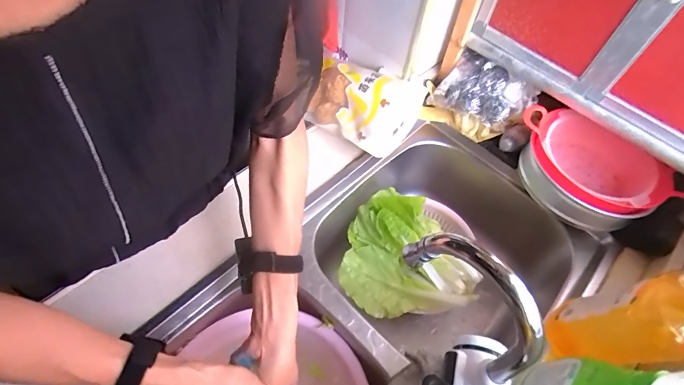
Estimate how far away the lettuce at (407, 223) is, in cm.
66.2
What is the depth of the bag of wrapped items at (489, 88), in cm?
69.6
